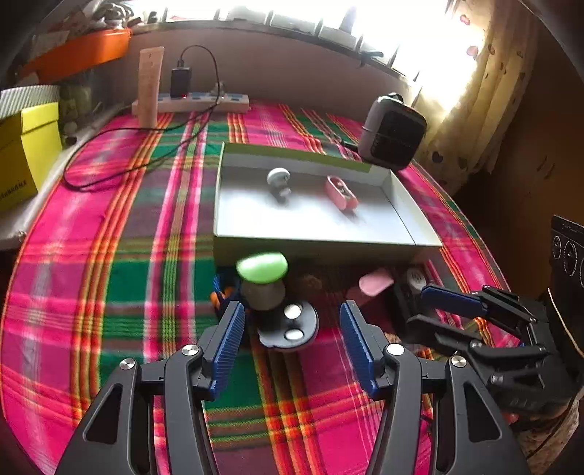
Point x=359, y=206 has a depth from the camera of twenty-seven centimetres.
Measured from the camera, point x=249, y=409 is eleven centimetres away.
Point x=241, y=406 lies at a distance from point x=169, y=264 of about twelve centimetres.
In this image, the depth of point x=169, y=264 is roughly sixteen centimetres.
In this image, the depth of point x=241, y=406 is roughly eleven centimetres.
